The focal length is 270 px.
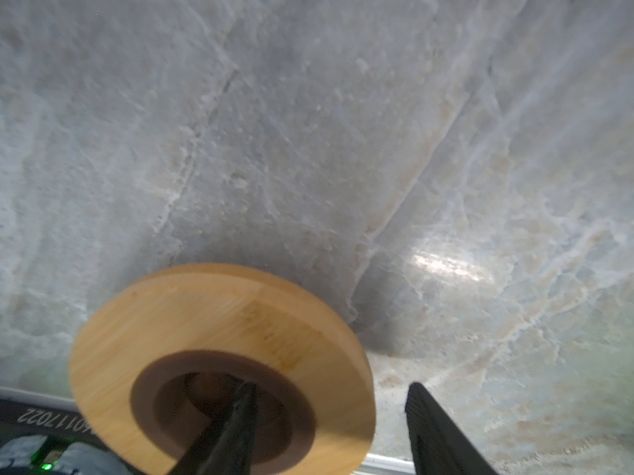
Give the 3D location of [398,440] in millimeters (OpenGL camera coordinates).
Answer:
(41, -94, -127)

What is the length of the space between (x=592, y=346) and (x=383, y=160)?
0.356 feet

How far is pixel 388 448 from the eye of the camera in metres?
0.13

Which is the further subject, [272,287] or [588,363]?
[588,363]

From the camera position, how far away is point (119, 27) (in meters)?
0.07

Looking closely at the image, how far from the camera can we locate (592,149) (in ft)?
0.23

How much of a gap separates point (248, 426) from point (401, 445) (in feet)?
0.29

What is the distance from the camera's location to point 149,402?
88 mm

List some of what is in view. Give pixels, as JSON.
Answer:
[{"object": "wooden ring", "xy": [216, 320]}]

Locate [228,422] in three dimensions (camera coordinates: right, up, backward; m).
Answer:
(-0.024, -0.047, -0.074)

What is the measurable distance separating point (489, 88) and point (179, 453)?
0.496ft

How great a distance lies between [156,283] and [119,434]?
0.06 m

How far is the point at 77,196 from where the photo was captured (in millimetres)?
92

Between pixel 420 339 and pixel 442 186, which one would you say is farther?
pixel 420 339

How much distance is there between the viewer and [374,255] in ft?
0.29

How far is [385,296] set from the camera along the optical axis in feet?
0.31

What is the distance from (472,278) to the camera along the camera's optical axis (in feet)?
0.29
